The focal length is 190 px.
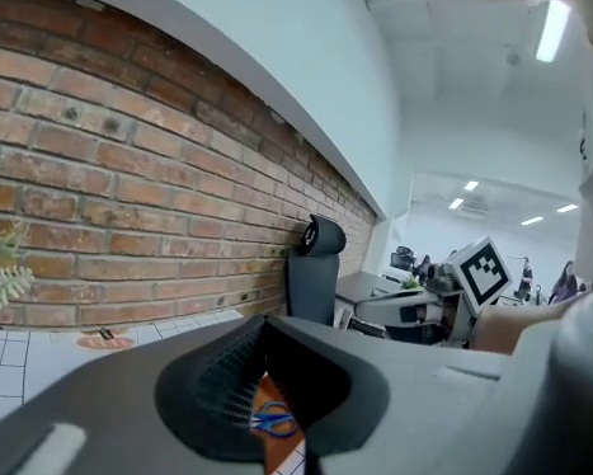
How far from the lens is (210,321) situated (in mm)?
513

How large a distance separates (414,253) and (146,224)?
5.568 m

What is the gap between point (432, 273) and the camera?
247 millimetres

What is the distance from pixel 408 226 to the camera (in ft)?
15.929

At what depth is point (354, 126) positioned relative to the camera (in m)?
0.838

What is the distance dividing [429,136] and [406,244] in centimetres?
333.1

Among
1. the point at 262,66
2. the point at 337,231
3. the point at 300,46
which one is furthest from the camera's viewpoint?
the point at 337,231

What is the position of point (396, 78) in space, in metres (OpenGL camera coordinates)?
(1.305, 1.877, -1.811)

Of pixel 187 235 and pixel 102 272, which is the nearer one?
pixel 102 272

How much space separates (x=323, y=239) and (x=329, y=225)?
104 millimetres

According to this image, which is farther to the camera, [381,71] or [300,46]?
[381,71]

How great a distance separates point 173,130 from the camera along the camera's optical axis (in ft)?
1.096

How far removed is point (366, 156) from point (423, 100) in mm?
2147

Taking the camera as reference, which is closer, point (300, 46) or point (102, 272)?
point (102, 272)

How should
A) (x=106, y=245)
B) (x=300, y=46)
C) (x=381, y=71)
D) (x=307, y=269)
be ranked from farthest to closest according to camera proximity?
(x=381, y=71), (x=307, y=269), (x=300, y=46), (x=106, y=245)

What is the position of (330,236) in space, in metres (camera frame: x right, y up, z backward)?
(0.147, 0.002, -0.830)

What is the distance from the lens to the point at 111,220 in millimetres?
276

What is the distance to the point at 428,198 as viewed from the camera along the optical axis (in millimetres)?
4582

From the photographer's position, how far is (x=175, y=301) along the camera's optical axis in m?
0.447

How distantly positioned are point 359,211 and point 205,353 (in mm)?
1728

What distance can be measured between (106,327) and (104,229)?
237 millimetres

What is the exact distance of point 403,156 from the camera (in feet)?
7.262

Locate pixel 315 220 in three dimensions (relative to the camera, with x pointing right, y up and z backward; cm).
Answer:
(7.5, 6.7, -75.5)
